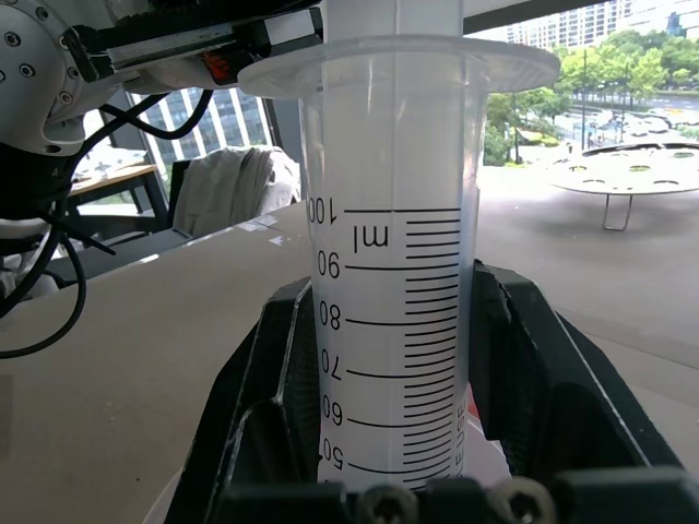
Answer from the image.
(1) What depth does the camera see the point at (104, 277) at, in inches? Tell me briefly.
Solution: The point at (104, 277) has a depth from the camera of 23.1 in.
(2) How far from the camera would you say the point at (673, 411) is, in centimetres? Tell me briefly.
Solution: The point at (673, 411) is at a depth of 23.2 cm.
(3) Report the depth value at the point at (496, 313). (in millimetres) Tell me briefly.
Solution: The depth of the point at (496, 313) is 72 mm.
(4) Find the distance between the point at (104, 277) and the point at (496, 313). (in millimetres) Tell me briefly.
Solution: The 3D distance between the point at (104, 277) and the point at (496, 313) comes to 621 mm.
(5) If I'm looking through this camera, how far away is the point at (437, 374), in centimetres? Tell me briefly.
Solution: Measured from the camera, the point at (437, 374) is 8.1 cm away.
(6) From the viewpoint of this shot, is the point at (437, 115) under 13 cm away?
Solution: yep
